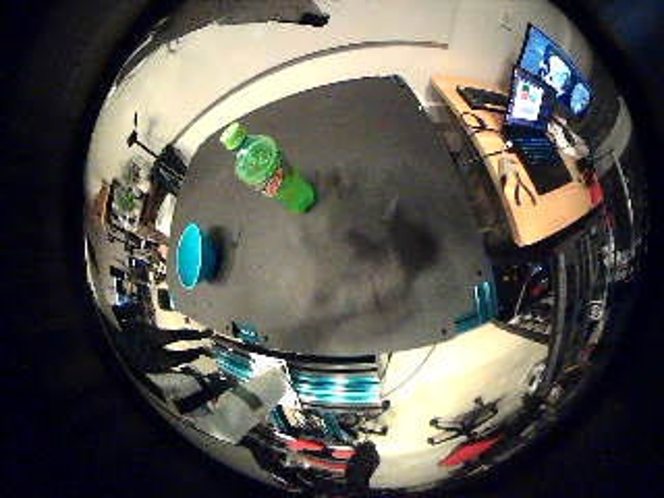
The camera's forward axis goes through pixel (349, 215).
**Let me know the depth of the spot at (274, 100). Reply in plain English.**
The distance between the lens and the spot at (274, 100) is 23 inches.

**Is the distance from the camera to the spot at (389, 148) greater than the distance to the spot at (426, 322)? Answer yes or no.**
Yes

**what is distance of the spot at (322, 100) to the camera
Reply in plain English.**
The depth of the spot at (322, 100) is 20 inches.

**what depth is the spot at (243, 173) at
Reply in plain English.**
The distance from the camera to the spot at (243, 173) comes out to 7 inches.

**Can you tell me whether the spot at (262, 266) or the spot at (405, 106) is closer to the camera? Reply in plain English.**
Comparing the spot at (262, 266) and the spot at (405, 106), the smaller distance from the camera belongs to the spot at (262, 266).

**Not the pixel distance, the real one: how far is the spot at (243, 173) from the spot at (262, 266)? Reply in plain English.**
The distance separating the spot at (243, 173) and the spot at (262, 266) is roughly 9 inches.

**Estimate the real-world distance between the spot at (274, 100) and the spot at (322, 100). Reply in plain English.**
The spot at (274, 100) and the spot at (322, 100) are 11 inches apart.

